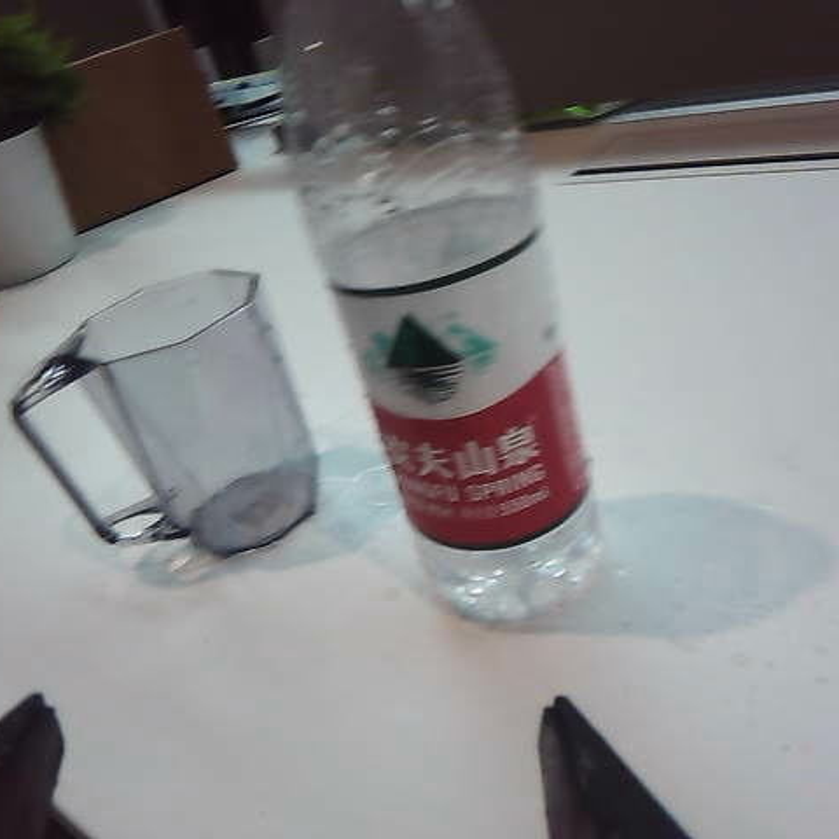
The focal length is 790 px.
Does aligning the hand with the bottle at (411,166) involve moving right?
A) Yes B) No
A)
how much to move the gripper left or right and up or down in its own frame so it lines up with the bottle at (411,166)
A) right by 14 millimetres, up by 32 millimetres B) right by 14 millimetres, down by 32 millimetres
A)
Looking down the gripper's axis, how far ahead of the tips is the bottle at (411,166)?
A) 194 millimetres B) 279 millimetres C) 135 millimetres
C)
